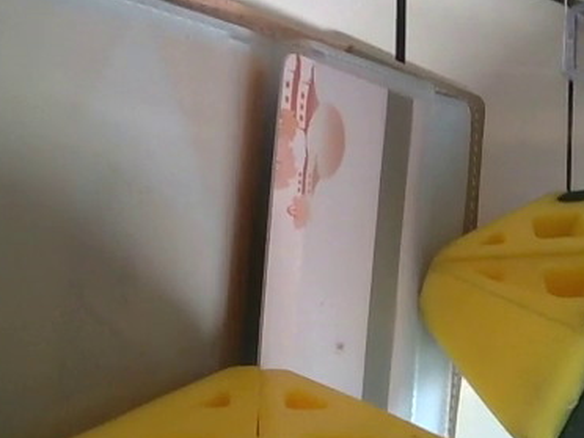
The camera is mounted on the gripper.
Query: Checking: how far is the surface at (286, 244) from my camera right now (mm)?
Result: 108 mm.
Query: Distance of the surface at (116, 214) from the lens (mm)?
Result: 92 mm.
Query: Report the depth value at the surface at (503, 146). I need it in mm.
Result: 181 mm.
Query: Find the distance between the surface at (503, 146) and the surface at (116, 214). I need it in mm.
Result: 126 mm.
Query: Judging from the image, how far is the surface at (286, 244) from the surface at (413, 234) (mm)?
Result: 46 mm.
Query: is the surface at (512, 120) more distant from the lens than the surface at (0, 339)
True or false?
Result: True.
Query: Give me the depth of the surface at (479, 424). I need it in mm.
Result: 183 mm.
